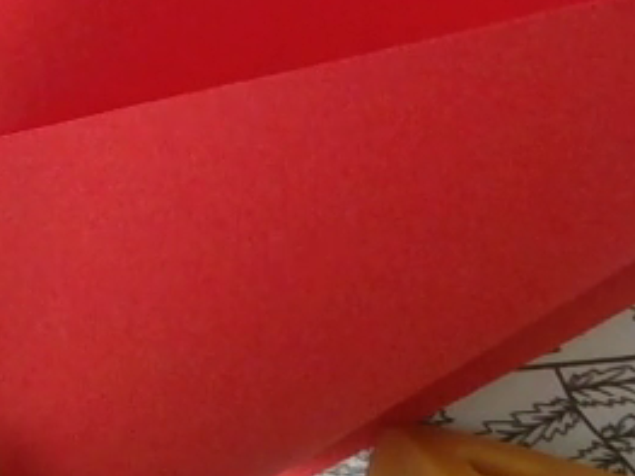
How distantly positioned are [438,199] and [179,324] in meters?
0.03

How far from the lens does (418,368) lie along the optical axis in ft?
0.27

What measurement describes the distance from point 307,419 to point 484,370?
0.64 inches

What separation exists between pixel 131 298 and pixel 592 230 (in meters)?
0.04

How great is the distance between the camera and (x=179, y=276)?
0.08 meters

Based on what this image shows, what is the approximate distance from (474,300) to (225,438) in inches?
1.01

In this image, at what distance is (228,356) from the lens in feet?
0.28

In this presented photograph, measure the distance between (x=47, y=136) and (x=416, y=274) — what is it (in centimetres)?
3.5

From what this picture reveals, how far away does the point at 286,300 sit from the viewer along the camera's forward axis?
81 millimetres

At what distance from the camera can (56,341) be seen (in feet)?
0.29

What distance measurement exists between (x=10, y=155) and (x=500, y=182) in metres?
0.04

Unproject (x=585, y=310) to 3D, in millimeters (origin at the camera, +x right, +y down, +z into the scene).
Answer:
(22, 6, 85)

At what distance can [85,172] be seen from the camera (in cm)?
8.4

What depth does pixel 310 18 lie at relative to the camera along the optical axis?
7.8 cm

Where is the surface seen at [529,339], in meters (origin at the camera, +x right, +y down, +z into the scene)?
(0.018, 0.008, 0.087)

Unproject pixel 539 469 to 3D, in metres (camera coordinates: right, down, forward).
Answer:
(0.018, 0.019, 0.085)

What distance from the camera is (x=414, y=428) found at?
9.2cm

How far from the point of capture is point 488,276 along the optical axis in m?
0.08
